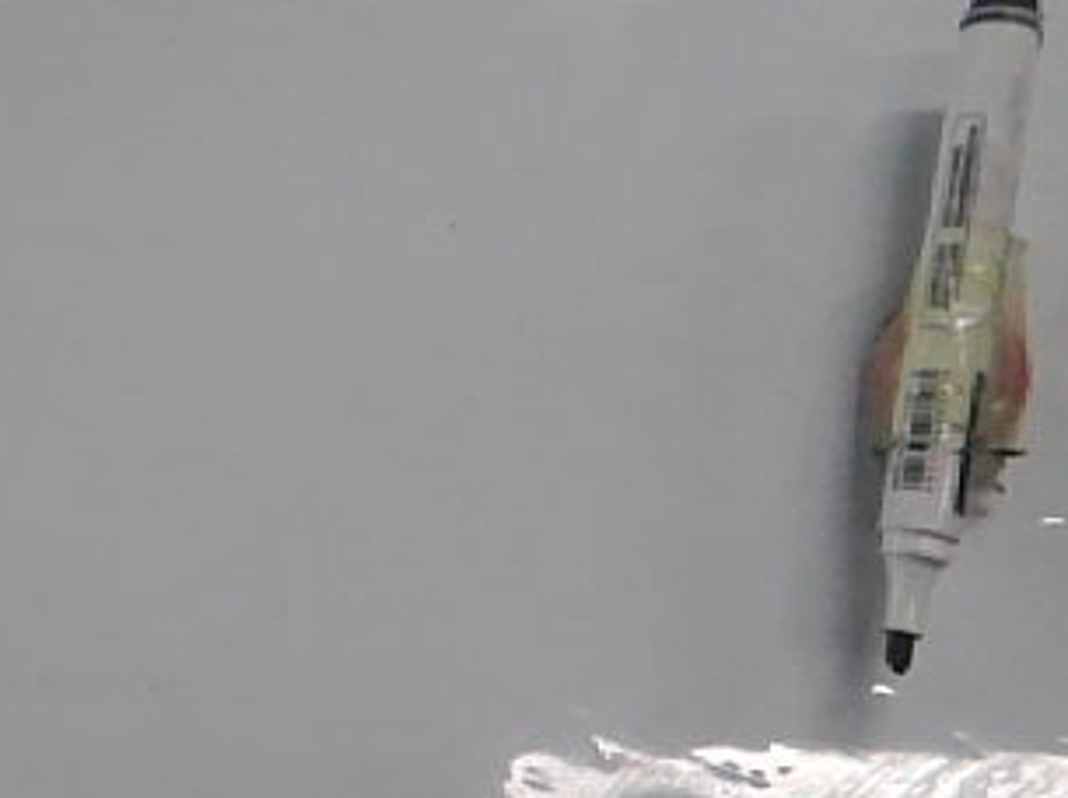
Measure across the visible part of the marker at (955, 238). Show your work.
Actual size ≈ 10.9 cm
Edge pixels: (943, 566), (964, 14)
Size in the image = √((964 - 943)² + (566 - 14)²) = 552 px
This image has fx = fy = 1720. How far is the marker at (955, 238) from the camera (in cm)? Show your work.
Depth = focal length × actual size / size in the image = 1720 × 10.9 / 552 = 34.0 cm
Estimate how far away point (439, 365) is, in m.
0.353
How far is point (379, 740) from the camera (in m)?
0.335
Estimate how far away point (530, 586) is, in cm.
34.0
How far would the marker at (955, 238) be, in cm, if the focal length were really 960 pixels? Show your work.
Depth = focal length × actual size / size in the image = 960 × 10.9 / 552 = 19.0 cm
